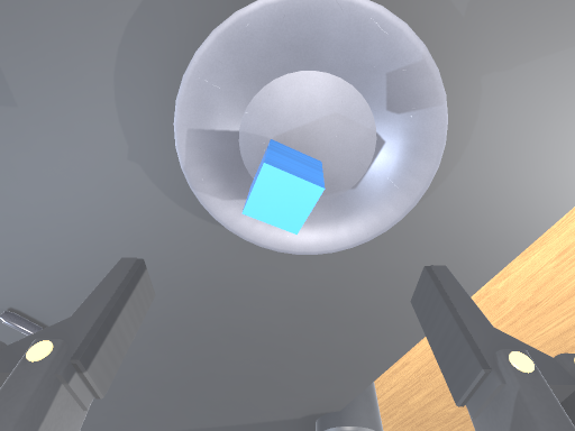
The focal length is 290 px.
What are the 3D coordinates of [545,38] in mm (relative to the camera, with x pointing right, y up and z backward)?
(121, 83, -134)

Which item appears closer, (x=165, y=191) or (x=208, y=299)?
(x=165, y=191)

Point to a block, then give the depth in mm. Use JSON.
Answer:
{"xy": [284, 188], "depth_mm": 142}

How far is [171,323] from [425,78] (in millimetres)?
285

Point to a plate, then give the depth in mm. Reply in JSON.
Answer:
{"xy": [317, 107], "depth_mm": 153}

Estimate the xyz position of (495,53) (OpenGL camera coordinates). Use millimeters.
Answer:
(101, 78, -138)

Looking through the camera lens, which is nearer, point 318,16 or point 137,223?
point 318,16

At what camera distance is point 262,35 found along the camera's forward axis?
0.414 feet

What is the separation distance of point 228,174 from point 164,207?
0.061 m

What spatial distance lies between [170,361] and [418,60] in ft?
1.169

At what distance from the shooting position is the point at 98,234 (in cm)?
21.7

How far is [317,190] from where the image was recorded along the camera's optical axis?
142 mm

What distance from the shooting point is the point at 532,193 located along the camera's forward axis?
179mm

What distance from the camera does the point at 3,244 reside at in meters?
0.228

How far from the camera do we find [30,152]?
0.181 m

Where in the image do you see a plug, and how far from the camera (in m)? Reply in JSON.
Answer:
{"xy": [19, 323], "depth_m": 0.277}

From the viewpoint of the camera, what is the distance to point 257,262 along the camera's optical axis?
0.225m

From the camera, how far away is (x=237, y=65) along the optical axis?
0.445 ft

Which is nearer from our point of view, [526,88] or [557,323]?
[526,88]

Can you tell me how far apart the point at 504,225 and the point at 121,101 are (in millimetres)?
253
